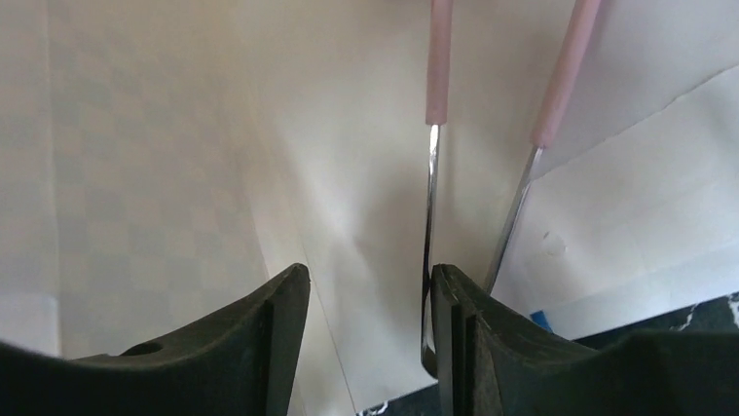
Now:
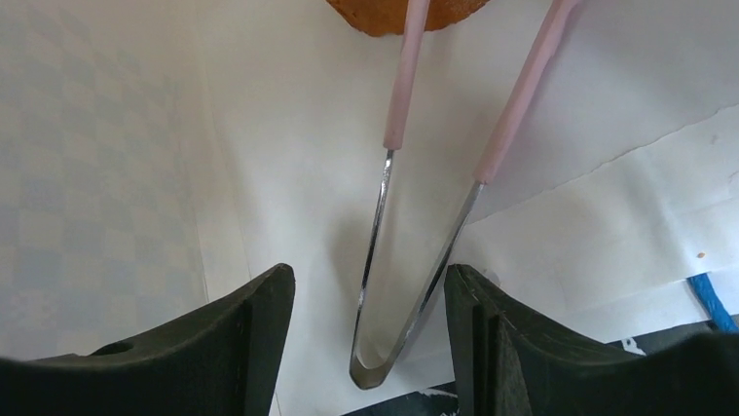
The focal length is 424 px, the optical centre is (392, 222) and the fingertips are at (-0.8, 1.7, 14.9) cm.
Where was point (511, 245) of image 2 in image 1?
[575, 202]
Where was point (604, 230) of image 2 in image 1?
[685, 174]
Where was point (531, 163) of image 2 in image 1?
[591, 107]
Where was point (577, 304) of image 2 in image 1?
[658, 262]
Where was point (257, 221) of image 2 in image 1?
[308, 204]
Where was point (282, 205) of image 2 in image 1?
[331, 184]
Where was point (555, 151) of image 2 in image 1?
[623, 88]
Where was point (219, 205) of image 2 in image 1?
[271, 192]
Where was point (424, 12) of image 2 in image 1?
out of view
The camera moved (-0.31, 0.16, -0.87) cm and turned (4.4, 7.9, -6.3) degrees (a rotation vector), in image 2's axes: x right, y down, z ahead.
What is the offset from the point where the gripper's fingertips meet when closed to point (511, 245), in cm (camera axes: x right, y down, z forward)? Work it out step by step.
Same point in image 1: (575, 202)
Lens distortion: small
Without the rotation = (575, 202) rotated by (-4.4, -7.9, 6.3) degrees = (509, 251)
Parallax in y = 251 - 245 = 6 px, too small to triangulate
Depth by eye ~ 14.4 cm
Right of the camera = (x - centre x) * depth / focal length = (511 - 392) * 14.4 / 424 = 4.0 cm
Down from the camera = (y - centre y) * depth / focal length = (245 - 222) * 14.4 / 424 = 0.8 cm
Offset = (right, down, depth) - fingertips = (4.0, 0.8, 14.4) - (-0.8, 1.7, 14.9) = (4.8, -0.9, -0.5) cm
Is that point where the fingertips would close? maybe
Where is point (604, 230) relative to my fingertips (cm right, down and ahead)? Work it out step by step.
Same point in image 1: (685, 174)
Lens distortion: small
Without the rotation = (685, 174) rotated by (-4.4, -7.9, 6.3) degrees = (607, 236)
Parallax in y = 236 - 230 = 6 px, too small to triangulate
Depth by eye ~ 13.0 cm
Right of the camera = (x - centre x) * depth / focal length = (604 - 392) * 13.0 / 424 = 6.5 cm
Down from the camera = (y - centre y) * depth / focal length = (230 - 222) * 13.0 / 424 = 0.2 cm
Offset = (right, down, depth) - fingertips = (6.5, 0.2, 13.0) - (-0.8, 1.7, 14.9) = (7.3, -1.5, -1.9) cm
Is that point where the fingertips would close? no
